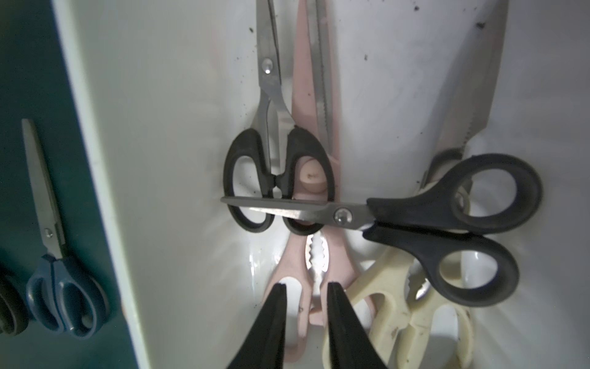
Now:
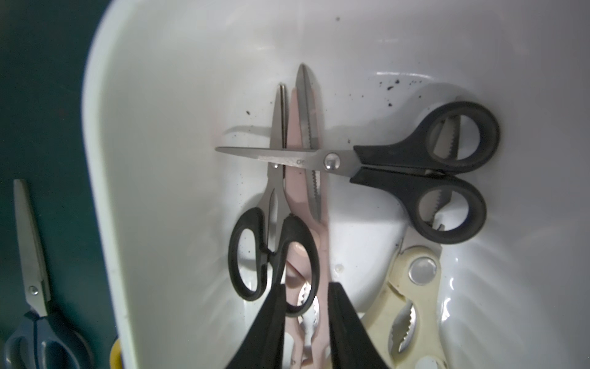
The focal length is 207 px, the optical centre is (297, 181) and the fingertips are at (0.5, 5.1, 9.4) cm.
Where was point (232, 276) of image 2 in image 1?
[232, 210]
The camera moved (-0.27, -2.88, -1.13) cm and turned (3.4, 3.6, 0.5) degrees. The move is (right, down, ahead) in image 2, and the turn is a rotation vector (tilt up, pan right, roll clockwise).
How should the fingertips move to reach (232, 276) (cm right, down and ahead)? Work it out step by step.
Same point in image 1: (232, 210)
Lens distortion: small, but non-square pixels can throw off triangulation
Estimated depth: about 12.5 cm
Right of the camera: about -4.0 cm
Down from the camera: about 5.4 cm
Offset = (right, down, depth) - fingertips = (-4.0, 5.4, 12.5) - (0.5, 5.1, 9.4) = (-4.5, 0.3, 3.1) cm
If I closed now, would that point be between the fingertips? no
